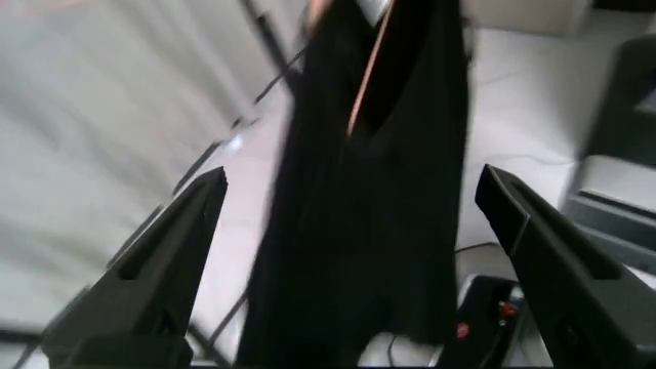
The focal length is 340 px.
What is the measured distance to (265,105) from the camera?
5.407 feet

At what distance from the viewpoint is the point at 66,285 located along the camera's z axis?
127.5cm

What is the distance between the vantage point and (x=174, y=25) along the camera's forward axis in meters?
1.19

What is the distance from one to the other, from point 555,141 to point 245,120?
1255mm

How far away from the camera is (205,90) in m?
1.40

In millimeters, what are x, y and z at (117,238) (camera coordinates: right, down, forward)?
(-871, 218, 1391)

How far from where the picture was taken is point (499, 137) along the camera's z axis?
3.990 ft

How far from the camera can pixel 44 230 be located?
1178 millimetres

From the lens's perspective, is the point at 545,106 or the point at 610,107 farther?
the point at 545,106

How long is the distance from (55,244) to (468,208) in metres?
1.47

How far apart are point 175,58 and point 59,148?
0.51 m

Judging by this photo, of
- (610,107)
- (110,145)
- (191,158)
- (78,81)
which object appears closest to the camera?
(610,107)

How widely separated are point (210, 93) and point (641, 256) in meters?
1.43

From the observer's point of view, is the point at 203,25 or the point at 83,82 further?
the point at 203,25

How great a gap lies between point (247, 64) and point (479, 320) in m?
1.36

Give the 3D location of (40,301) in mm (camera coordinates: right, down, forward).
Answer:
(-1078, 437, 1254)

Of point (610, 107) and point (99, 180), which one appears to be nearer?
point (610, 107)

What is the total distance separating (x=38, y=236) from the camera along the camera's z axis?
3.818 feet

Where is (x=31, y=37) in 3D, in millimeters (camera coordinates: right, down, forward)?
(-836, -423, 943)

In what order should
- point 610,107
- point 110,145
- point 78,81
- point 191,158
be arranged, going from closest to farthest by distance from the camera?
point 610,107
point 78,81
point 110,145
point 191,158

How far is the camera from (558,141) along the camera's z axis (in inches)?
45.30

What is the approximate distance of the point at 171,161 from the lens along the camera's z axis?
146.3cm

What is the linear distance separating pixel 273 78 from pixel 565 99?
49.52 inches
